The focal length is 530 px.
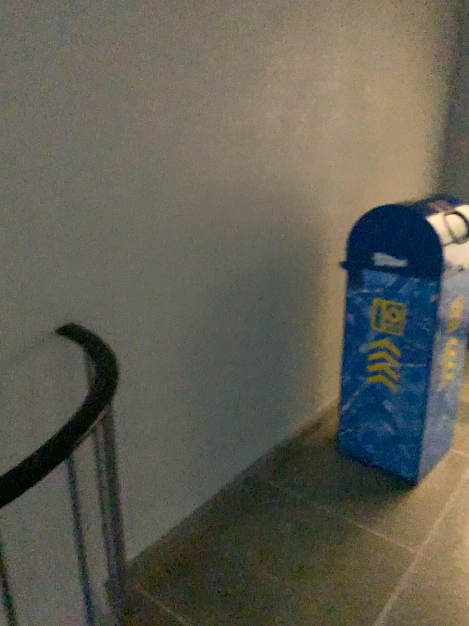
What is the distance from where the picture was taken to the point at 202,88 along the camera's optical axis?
4.88ft

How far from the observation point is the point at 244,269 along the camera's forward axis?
1819 mm

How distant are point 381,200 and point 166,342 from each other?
58.5 inches

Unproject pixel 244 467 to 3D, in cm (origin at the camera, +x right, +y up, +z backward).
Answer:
(4, -64, -208)

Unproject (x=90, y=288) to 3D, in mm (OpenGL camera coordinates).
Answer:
(-361, 44, -1326)

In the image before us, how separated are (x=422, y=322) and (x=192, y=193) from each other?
966 mm

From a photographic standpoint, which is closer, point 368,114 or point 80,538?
point 80,538

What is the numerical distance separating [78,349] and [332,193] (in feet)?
4.28

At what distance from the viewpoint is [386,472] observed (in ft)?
7.13

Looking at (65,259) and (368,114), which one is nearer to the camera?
(65,259)

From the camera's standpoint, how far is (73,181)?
1.23 meters

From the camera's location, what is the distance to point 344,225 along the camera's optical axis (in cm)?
234

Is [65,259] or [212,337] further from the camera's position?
[212,337]

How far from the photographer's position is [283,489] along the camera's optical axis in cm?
208

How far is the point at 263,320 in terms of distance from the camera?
1.98 metres

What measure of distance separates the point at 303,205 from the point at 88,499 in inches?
50.2

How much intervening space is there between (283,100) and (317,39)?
290mm

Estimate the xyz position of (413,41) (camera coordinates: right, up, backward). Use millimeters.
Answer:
(847, 1248, -2484)

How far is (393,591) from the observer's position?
1.62 metres

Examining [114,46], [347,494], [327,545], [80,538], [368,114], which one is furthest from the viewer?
[368,114]

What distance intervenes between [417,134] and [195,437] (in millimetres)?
1981

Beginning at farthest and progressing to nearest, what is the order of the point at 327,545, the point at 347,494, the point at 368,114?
the point at 368,114, the point at 347,494, the point at 327,545

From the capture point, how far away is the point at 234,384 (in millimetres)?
1918
